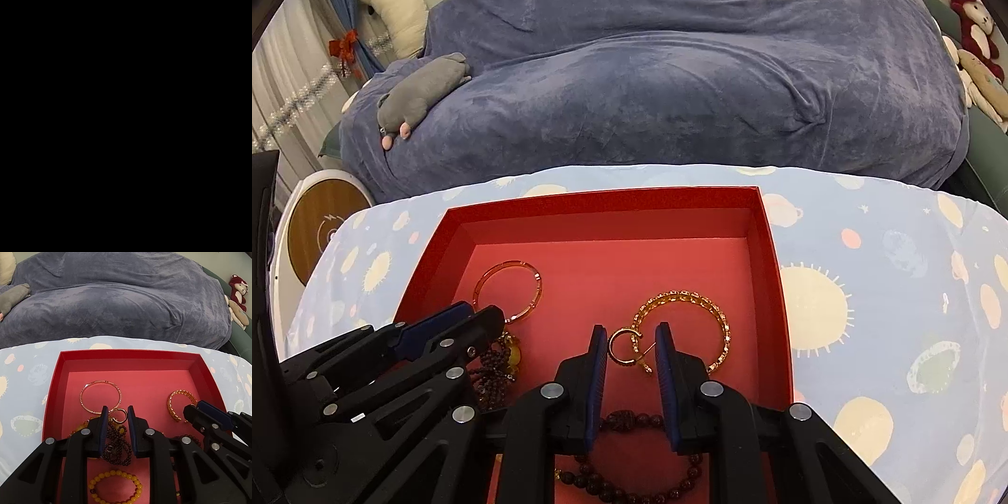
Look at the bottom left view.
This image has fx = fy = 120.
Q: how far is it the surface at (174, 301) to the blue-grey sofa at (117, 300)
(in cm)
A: About 40 centimetres apart.
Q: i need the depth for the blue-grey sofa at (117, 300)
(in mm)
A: That's 541 millimetres.
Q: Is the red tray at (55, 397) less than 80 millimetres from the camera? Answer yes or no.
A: No.
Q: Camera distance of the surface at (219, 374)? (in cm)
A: It's 24 centimetres away.
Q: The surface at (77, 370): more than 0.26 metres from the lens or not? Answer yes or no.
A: No.
